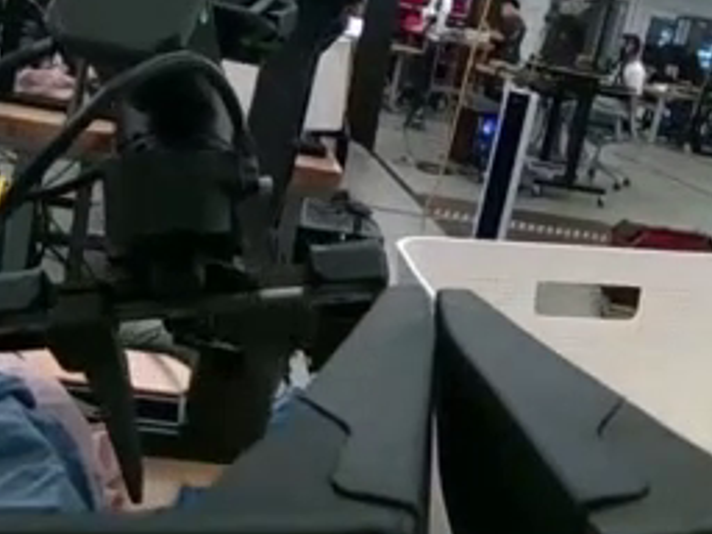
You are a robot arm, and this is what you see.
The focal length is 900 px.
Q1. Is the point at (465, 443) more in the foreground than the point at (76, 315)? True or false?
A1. True

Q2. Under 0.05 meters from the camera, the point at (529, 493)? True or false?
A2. False

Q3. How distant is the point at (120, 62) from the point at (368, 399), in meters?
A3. 0.298 meters

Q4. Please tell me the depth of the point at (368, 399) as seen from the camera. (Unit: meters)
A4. 0.076 meters

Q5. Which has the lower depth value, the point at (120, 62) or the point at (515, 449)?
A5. The point at (515, 449)

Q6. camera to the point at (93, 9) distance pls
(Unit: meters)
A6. 0.343 meters

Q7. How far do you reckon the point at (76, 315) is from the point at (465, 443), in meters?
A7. 0.312 meters

